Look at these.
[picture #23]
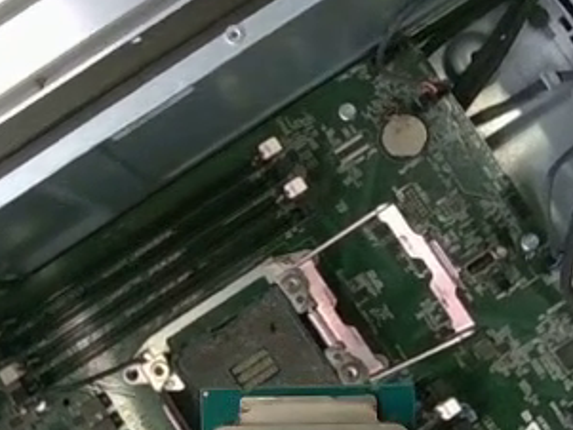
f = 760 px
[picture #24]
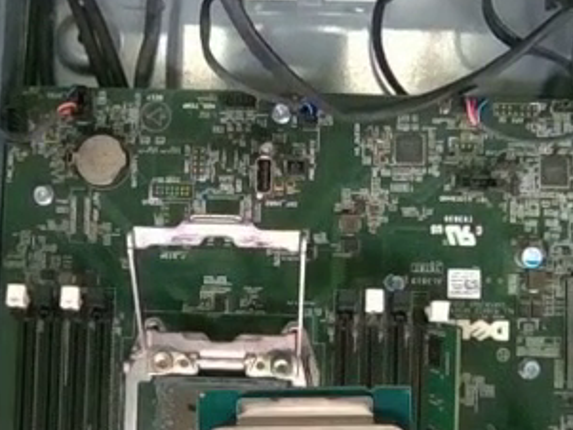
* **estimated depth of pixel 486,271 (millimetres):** 301
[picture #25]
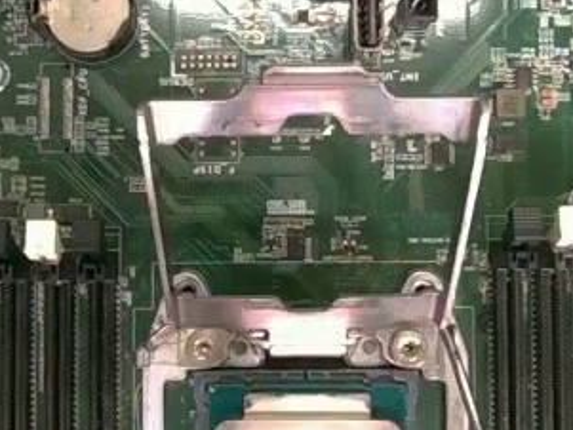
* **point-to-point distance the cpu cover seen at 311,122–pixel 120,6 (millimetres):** 52
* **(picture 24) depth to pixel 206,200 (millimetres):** 301
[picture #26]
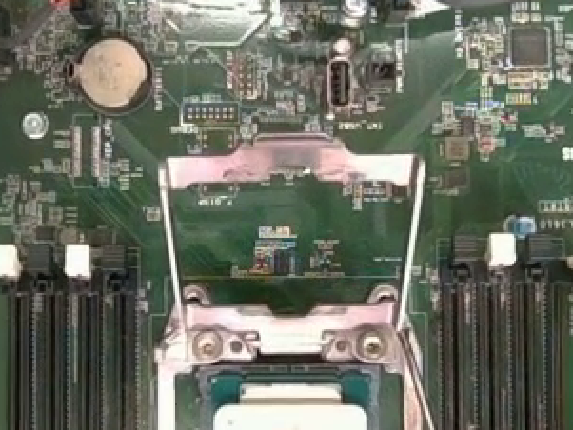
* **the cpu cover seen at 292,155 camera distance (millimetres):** 217
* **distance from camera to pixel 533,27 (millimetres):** 225
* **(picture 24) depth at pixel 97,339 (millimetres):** 294
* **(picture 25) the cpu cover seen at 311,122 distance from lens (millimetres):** 178
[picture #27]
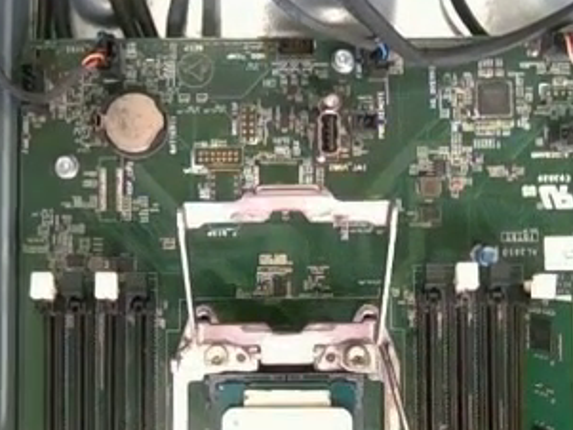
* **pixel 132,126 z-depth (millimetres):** 251
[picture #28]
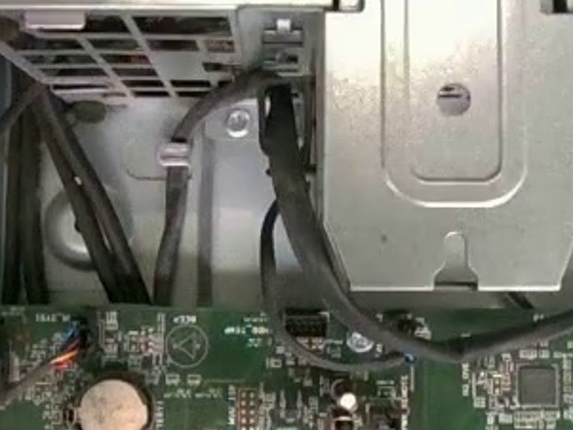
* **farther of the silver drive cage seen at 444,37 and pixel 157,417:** pixel 157,417
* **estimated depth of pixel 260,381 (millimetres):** 219
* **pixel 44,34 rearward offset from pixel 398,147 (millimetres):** 22
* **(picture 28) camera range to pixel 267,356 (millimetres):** 220
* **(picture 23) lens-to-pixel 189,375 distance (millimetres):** 333
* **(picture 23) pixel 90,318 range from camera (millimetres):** 336
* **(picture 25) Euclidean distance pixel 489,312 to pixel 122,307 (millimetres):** 86
